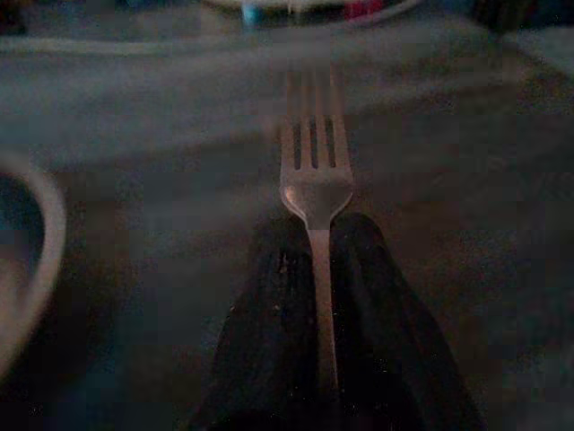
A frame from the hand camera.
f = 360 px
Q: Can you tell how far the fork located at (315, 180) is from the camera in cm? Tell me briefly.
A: About 12.3 cm from the camera.
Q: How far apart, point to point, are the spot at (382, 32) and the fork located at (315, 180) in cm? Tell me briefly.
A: Straight line: 20.7 cm.
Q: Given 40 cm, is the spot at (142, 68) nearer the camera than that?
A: Yes.
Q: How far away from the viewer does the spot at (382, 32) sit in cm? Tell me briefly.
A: Around 27.6 cm.
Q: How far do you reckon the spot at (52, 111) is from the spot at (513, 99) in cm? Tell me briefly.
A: ~24.9 cm
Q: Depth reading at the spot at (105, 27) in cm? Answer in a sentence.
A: That's 30.7 cm.
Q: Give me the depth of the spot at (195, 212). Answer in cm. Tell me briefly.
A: Somewhere near 13.2 cm.
